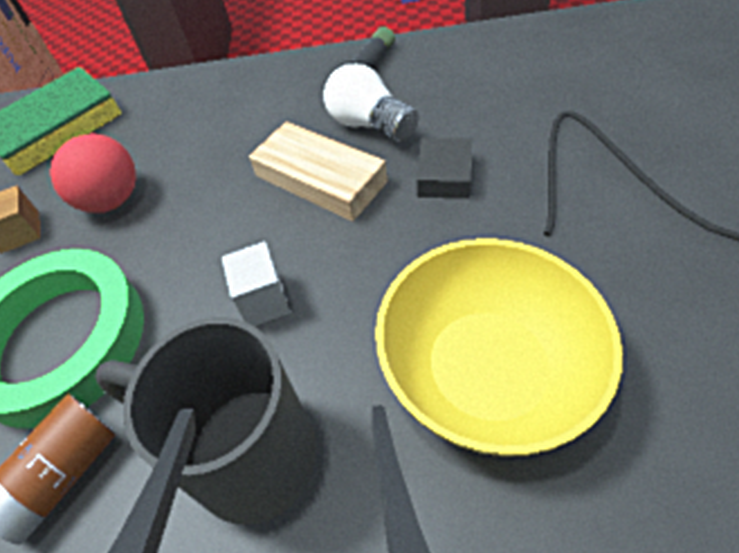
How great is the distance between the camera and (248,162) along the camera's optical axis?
41.4 centimetres

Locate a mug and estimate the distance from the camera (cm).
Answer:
(225, 414), 30.1 cm

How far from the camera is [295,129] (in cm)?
39.8

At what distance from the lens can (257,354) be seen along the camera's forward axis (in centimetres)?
26.1

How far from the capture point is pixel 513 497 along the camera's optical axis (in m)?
0.27

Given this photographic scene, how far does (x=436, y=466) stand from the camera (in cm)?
28.2

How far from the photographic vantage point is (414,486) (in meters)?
0.28

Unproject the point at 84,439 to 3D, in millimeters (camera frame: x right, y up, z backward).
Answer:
(-143, -79, -277)

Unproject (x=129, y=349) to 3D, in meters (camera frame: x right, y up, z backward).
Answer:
(-0.143, -0.041, -0.324)

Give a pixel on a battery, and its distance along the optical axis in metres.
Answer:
(41, 470), 0.266 metres

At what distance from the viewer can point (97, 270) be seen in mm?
338

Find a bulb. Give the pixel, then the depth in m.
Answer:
(367, 102), 0.386 m

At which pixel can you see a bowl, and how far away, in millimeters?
(499,347), 308 millimeters

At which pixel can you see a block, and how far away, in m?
(320, 169), 0.371 m

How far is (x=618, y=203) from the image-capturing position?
0.36 metres
